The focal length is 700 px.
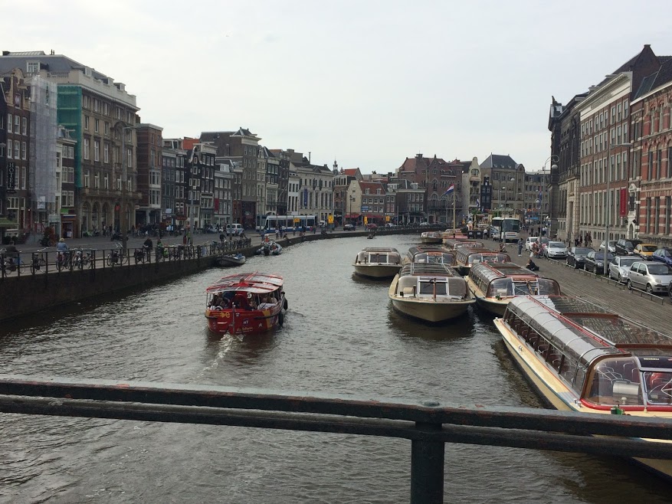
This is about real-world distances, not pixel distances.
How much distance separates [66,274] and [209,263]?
91.7 ft

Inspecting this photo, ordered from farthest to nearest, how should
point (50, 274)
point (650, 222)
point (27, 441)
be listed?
1. point (650, 222)
2. point (50, 274)
3. point (27, 441)

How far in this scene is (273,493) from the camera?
13141 mm

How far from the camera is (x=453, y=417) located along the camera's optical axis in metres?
4.08

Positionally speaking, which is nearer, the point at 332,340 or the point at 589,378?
the point at 589,378

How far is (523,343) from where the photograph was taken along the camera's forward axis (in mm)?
22278

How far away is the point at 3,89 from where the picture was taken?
6695 centimetres

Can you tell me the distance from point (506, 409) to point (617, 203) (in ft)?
253

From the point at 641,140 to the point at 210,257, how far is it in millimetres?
42417

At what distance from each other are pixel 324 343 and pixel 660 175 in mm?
45227

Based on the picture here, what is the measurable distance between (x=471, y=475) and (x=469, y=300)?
19140mm

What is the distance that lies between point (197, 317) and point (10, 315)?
8.59m

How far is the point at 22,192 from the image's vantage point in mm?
71080

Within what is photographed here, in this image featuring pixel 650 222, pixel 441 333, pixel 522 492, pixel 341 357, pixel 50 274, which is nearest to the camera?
pixel 522 492

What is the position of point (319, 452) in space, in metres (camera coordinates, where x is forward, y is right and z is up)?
(15.41, -0.37, -4.42)

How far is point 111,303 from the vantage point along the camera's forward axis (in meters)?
39.3

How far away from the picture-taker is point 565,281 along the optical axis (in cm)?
4502

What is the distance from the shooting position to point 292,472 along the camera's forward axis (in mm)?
14235

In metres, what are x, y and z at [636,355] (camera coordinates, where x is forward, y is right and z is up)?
(14.82, 6.38, -2.20)

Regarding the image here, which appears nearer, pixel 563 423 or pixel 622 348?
pixel 563 423

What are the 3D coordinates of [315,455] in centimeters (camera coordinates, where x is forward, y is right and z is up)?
(1520, -45, -443)

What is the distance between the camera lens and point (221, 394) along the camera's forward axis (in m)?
4.38

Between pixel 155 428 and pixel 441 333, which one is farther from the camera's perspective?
pixel 441 333
